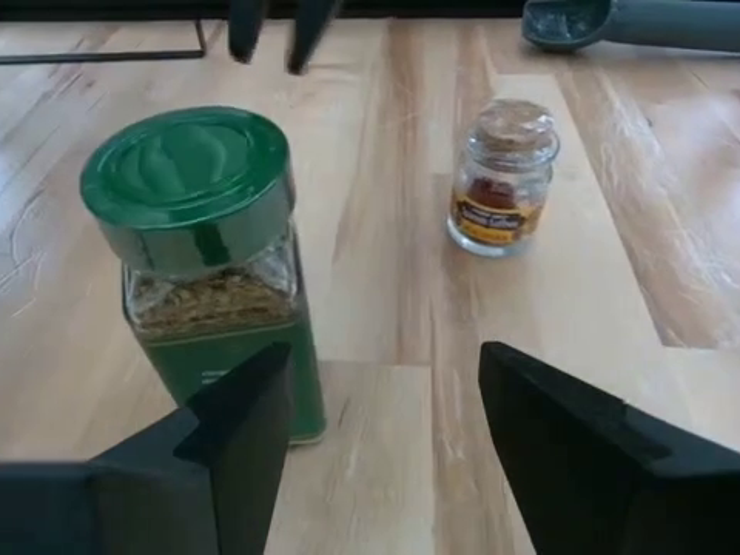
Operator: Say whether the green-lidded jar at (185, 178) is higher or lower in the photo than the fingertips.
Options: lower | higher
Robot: higher
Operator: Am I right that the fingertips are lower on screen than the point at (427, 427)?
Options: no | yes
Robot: no
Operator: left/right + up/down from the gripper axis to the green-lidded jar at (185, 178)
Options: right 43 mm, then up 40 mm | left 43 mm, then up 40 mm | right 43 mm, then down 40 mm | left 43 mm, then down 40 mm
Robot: left 43 mm, then up 40 mm
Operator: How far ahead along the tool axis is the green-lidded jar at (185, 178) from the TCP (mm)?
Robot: 6 mm
